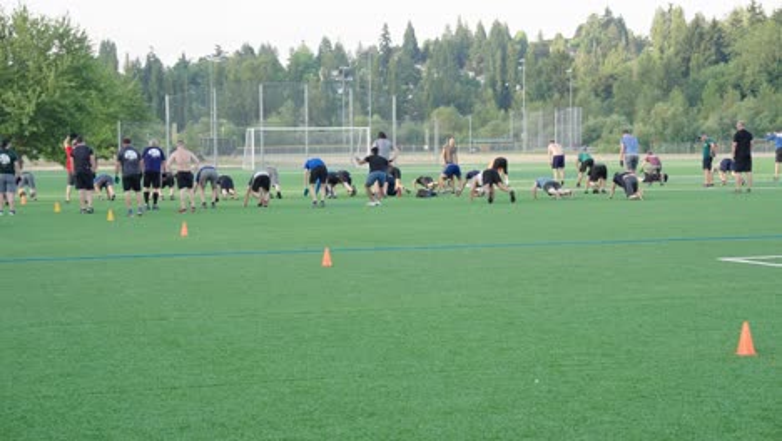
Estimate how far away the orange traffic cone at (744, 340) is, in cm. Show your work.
Endpoints: (746, 320), (746, 356)
Actual size ≈ 23.0 cm
Apparent size = 356 − 320 = 36 px
Focal length ≈ 1200 px
Depth = focal length × actual size / apparent size = 1200 × 23.0 / 36 = 766.7 cm
